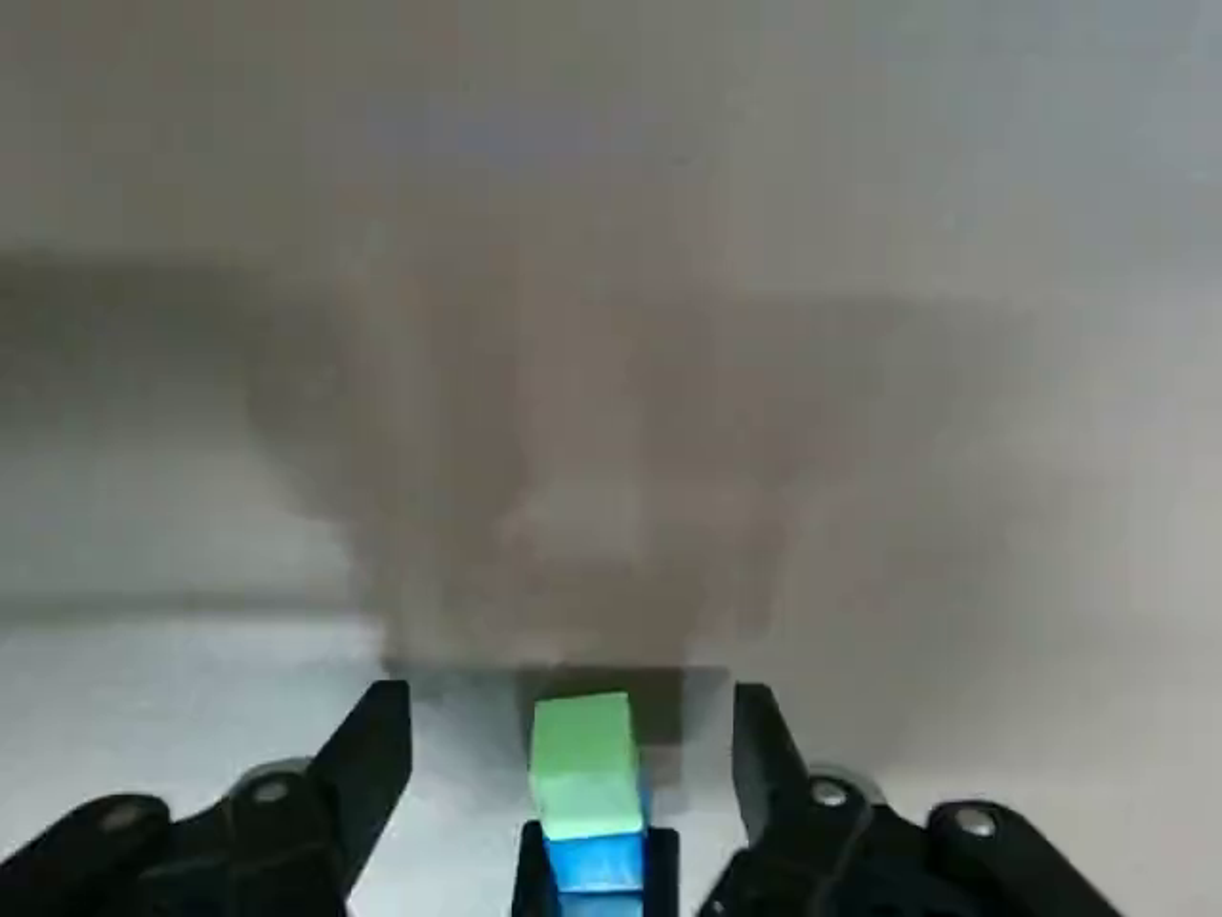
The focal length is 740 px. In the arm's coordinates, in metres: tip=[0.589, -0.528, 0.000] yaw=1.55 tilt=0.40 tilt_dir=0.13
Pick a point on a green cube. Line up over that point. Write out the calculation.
Green cube: at (583, 751)
Where the gripper would land: (575, 709)
Error right in the image ≈ 0.002 m
Error up in the image ≈ 0.013 m (measured parallel to the ground, though from here the point appears below the landing spot)
Image right, in the arm's axes = (cos(yaw), sin(yaw)) = (cos(1.55), sin(1.55)) = (0.021, 1.000)
Image up, in the arm's axes = (-sin(yaw), cos(yaw)) = (-1.000, 0.021)
Move = error right × image right + error up × image up = 0.002 × (0.021, 1.000) + 0.013 × (-1.000, 0.021) = (-0.013, 0.002) m
Goal = tip + move = (0.589, -0.528) + (-0.013, 0.002) = (0.576, -0.526) m
Length of the move = √((-0.013)² + 0.002²) = 0.013 m
Lined up before the move (within 0.02 m)? 0.013 < 0.02, so yes
